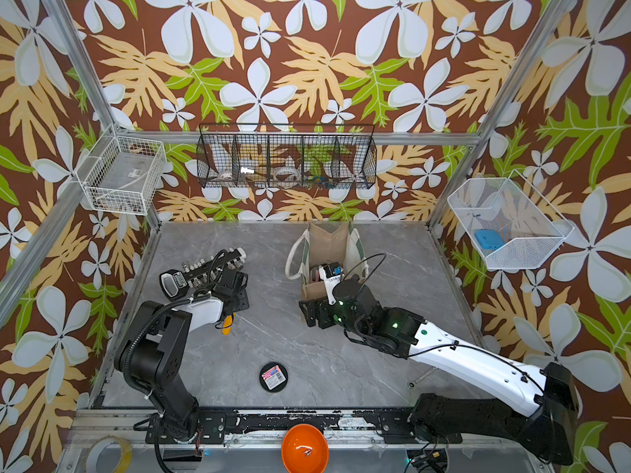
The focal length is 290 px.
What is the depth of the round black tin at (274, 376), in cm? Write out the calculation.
Physical span ~ 8.2 cm
Opposite edges: (259, 376), (288, 376)
Span in the image = 288 - 259 = 29 px
Distance = focal length * physical span / span in the image = 290 * 8.2 / 29 = 82.0 cm
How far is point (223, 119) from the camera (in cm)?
91.7
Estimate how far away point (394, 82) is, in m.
0.832
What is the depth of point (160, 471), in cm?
68.4
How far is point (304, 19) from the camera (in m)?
0.711
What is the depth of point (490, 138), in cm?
93.5
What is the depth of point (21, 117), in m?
0.608
